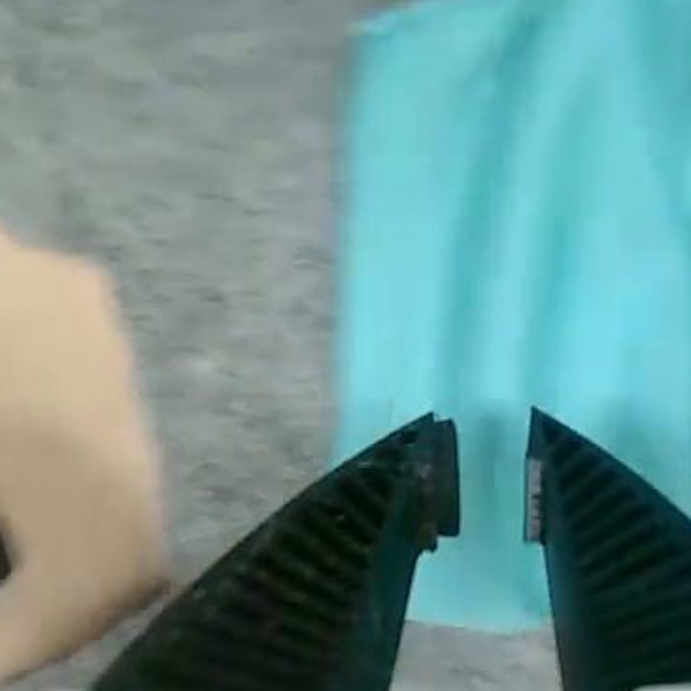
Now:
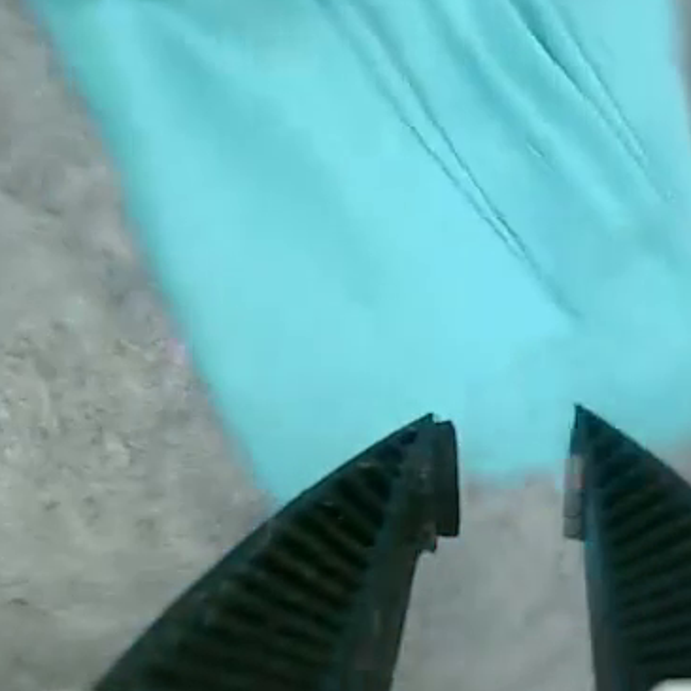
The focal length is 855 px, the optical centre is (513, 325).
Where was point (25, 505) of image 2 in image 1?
hidden
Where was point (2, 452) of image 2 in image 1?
hidden
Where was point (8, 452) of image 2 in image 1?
hidden
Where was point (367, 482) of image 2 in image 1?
on the gripper
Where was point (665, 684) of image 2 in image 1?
on the gripper
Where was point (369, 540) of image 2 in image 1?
on the gripper
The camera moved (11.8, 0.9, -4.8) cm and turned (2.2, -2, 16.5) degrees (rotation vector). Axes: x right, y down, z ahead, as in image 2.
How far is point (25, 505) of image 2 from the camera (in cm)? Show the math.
In image 1: hidden, so can't triangulate
Depth: about 22.6 cm
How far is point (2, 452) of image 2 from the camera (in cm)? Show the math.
In image 1: hidden, so can't triangulate
Depth: about 21.9 cm
